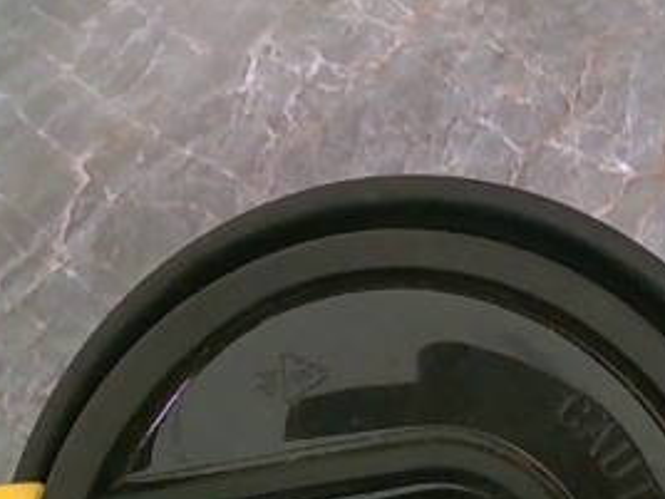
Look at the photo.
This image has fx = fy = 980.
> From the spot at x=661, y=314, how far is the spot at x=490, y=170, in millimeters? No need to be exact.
around 111 mm
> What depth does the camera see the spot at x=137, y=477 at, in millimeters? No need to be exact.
around 96 mm
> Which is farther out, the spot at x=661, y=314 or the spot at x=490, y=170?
the spot at x=490, y=170
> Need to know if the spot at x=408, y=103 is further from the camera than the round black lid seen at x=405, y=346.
yes
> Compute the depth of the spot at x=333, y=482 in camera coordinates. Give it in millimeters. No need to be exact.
around 94 mm
